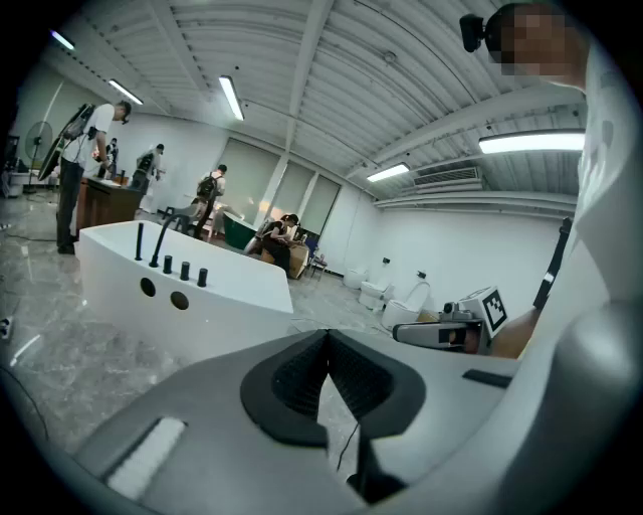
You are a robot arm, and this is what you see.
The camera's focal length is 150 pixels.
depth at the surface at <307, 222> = 4.16 m
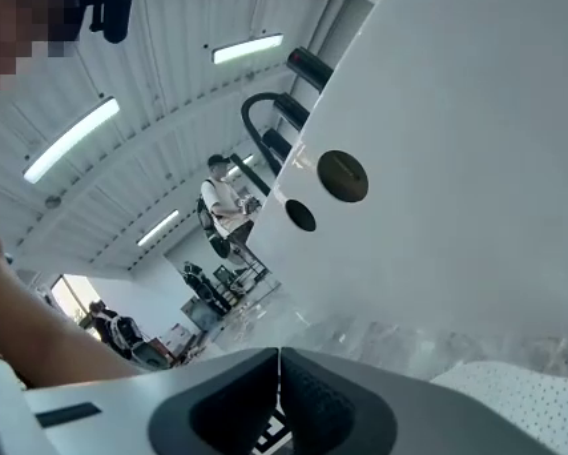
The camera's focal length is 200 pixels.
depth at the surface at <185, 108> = 2.73 m
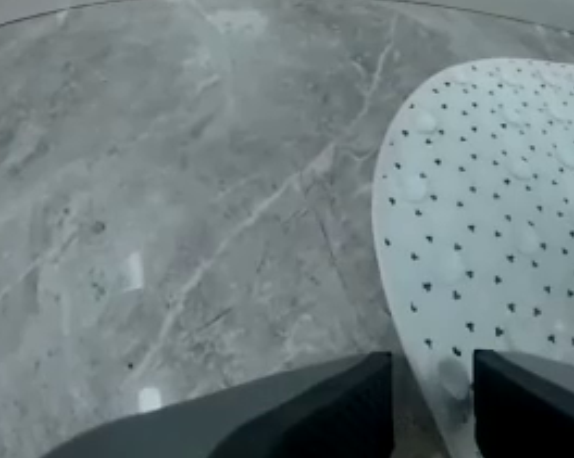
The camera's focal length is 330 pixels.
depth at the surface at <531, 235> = 0.13 m
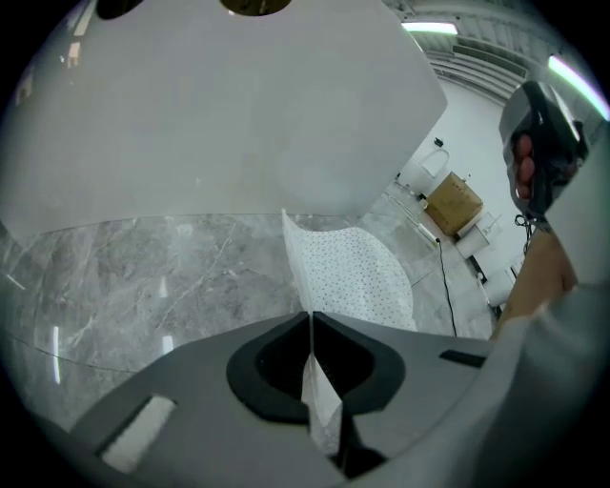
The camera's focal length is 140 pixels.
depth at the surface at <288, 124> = 0.23 m
